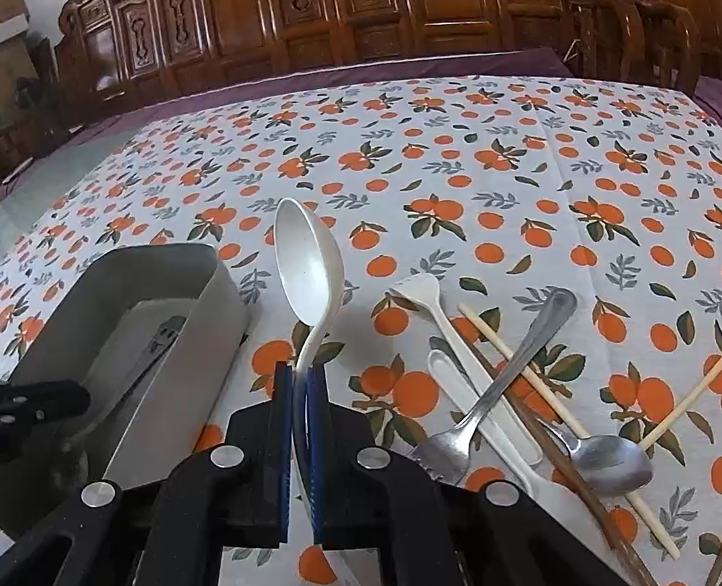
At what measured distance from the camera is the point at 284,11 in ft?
3.59

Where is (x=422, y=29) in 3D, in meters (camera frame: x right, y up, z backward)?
(0.211, 0.772, -1.033)

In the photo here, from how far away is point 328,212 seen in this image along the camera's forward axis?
1.134ft

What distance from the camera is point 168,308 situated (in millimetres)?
286

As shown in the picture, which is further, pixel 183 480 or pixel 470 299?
pixel 470 299

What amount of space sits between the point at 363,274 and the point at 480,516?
225 millimetres

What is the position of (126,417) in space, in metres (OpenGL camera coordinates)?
(-0.145, -0.082, -0.222)

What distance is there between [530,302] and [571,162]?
191 millimetres

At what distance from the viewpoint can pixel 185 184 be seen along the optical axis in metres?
0.45

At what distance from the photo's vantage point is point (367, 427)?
0.315ft

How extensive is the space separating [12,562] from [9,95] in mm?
2159

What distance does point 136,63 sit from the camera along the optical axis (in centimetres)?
130.4

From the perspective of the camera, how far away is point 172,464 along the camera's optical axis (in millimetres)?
183

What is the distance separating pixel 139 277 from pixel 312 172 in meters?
0.21

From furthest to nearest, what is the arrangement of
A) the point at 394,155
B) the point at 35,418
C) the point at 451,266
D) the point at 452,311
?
1. the point at 394,155
2. the point at 451,266
3. the point at 452,311
4. the point at 35,418

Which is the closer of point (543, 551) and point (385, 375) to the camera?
point (543, 551)

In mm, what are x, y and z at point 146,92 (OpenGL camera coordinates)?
(-851, 822, -1366)

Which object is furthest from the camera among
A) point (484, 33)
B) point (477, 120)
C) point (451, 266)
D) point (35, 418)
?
point (484, 33)

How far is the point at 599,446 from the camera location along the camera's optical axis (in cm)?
16.4

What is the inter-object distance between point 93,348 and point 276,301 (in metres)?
0.15

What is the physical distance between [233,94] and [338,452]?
129.9 centimetres

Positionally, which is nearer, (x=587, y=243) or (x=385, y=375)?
(x=385, y=375)

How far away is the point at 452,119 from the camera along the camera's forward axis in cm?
44.7
